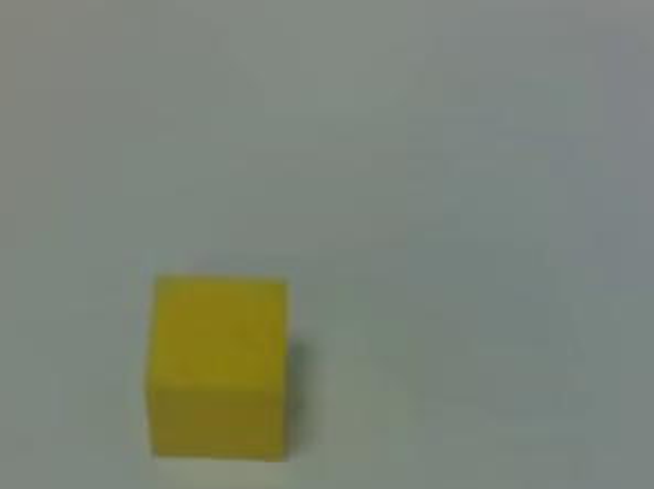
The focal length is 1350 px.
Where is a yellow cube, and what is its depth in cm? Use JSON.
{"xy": [216, 327], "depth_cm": 39.0}
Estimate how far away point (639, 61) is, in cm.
52.0
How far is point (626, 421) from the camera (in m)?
0.418
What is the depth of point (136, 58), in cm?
51.6
